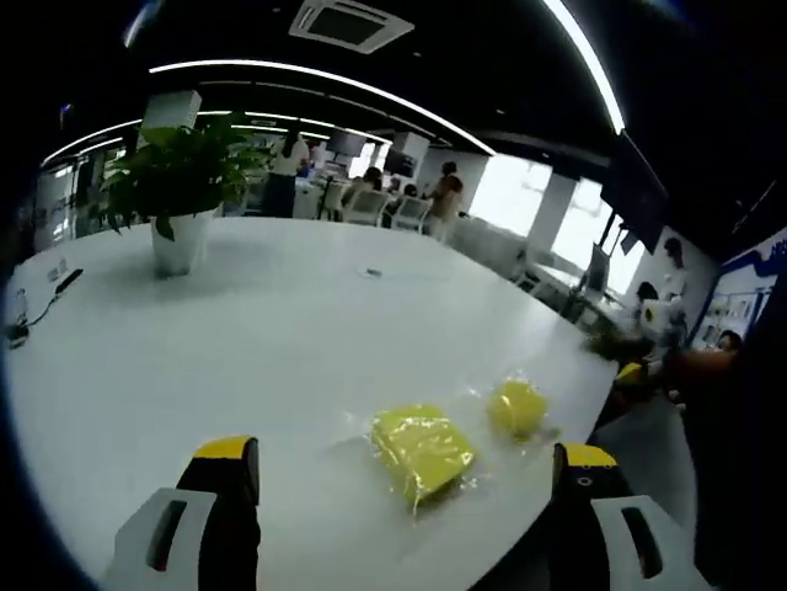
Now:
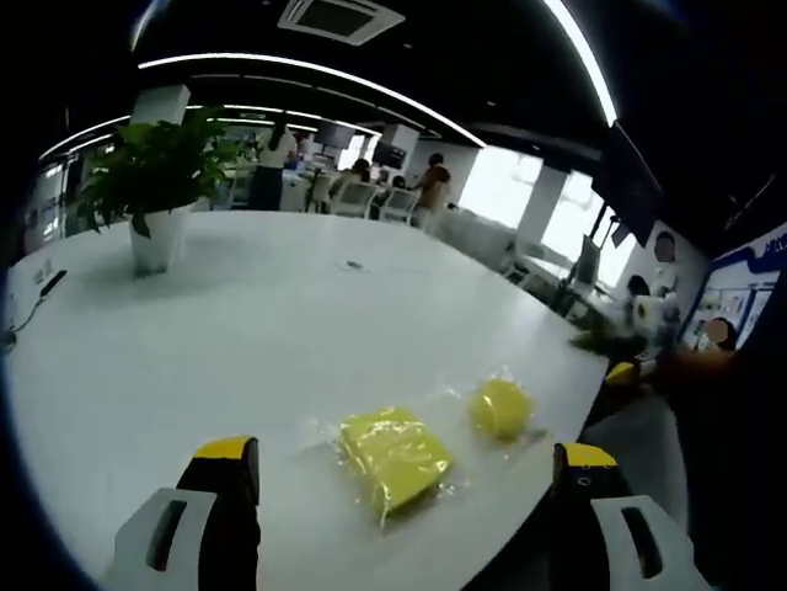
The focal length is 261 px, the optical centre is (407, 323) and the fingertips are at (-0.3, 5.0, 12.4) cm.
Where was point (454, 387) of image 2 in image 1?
[473, 387]
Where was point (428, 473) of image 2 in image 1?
[454, 464]
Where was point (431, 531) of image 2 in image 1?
[455, 521]
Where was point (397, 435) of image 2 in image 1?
[426, 429]
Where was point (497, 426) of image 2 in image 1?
[515, 424]
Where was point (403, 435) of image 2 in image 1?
[432, 429]
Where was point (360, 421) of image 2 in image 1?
[392, 416]
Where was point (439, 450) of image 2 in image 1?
[464, 444]
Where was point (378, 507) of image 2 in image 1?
[409, 496]
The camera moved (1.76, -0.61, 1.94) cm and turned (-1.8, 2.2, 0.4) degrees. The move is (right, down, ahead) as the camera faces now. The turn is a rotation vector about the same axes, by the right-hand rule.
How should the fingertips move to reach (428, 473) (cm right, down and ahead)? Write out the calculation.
Same point in image 1: (454, 464)
Lens distortion: noticeable, but triangulation still works here
Corrected for the turn = (454, 464) rotated by (1.8, -2.2, -0.4) degrees = (444, 452)
Shift in y = 452 - 473 = -21 px
Pixels from centre = 452 - 323 = 129 px
Depth = (focal length × move down - pixels from centre × move ahead) / shift = (261 × (-0.61) - 129 × 1.94) / (-21) = (-159.21 - 250.26) / (-21) = -409.47 / (-21) = 19.5 cm
Right of the camera ≈ 1.8 cm
Down from the camera ≈ 12.7 cm
From the fingertips = (right, down, depth) - fingertips = (1.8, 12.7, 19.5) - (-0.3, 5.0, 12.4) = (2.1, 7.7, 7.1) cm
Between the fingers? no
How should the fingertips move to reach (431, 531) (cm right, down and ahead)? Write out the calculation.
Same point in image 1: (455, 521)
Lens distortion: too large to triangulate
Depth by eye ≈ 17.3 cm
Right of the camera ≈ 2.1 cm
Down from the camera ≈ 18.0 cm
From the fingertips = (right, down, depth) - fingertips = (2.1, 18.0, 17.3) - (-0.3, 5.0, 12.4) = (2.4, 13.0, 4.9) cm
Between the fingers? no
